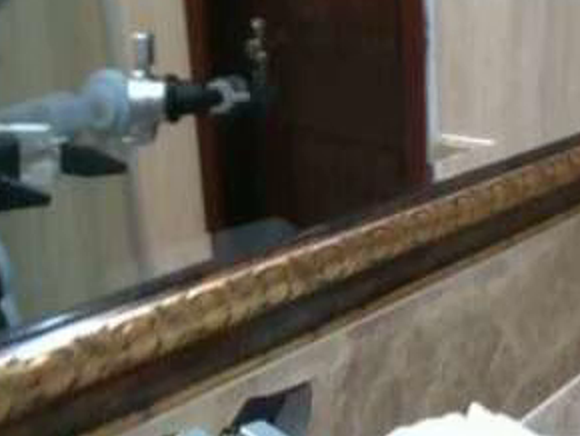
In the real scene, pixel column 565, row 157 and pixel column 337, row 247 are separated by 22.8 centimeters, point to point.
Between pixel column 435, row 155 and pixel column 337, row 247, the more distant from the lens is pixel column 435, row 155.
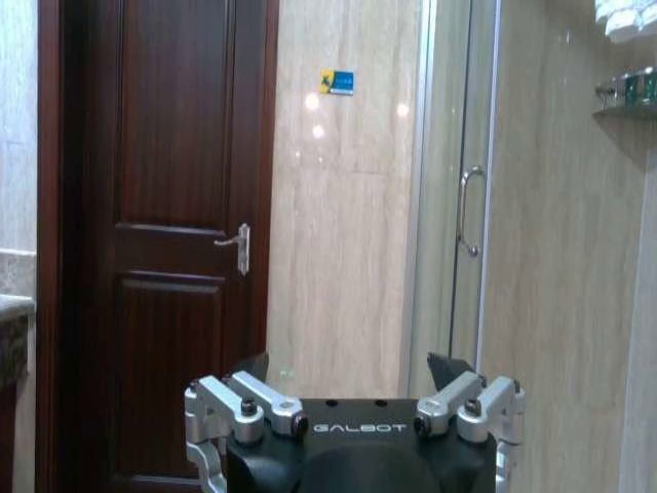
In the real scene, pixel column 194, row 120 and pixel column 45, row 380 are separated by 89.1 centimeters, point to point.
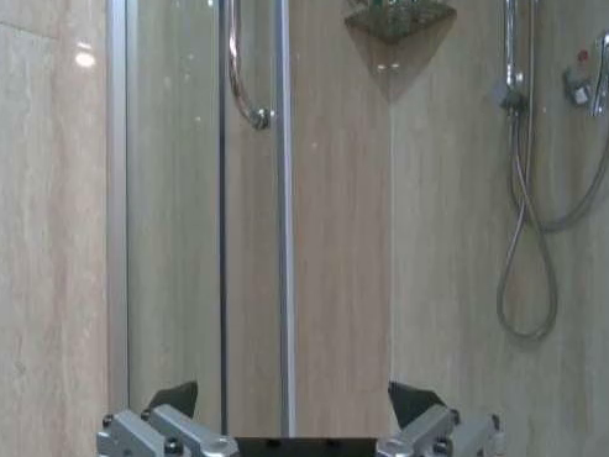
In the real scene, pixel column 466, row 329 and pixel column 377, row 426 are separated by 35.2 centimeters, point to point.
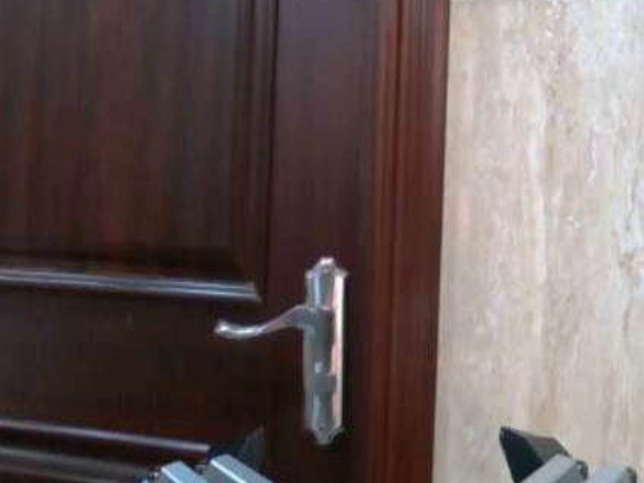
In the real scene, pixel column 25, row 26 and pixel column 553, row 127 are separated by 60.6 centimeters, point to point.
